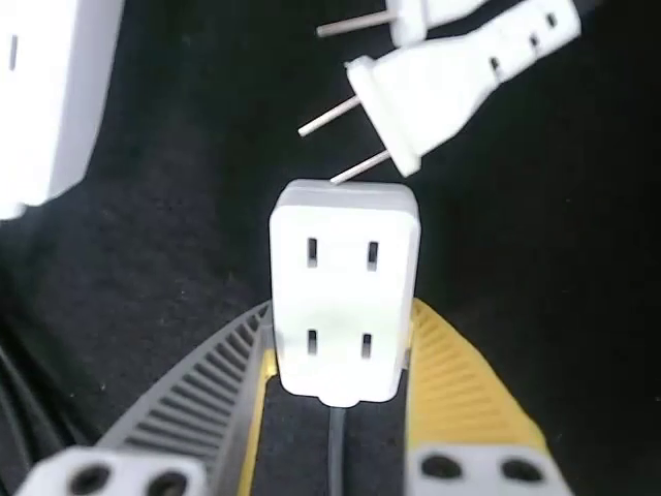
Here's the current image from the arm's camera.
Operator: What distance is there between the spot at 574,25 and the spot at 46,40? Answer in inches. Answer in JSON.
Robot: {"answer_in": 4}
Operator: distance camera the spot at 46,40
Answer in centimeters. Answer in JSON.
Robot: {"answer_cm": 9}
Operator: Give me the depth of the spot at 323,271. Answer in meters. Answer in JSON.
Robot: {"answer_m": 0.10}
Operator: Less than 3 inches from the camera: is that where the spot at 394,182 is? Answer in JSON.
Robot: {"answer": false}
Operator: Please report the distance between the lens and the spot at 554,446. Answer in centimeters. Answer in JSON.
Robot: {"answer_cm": 14}
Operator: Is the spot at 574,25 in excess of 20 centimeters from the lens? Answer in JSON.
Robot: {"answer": false}
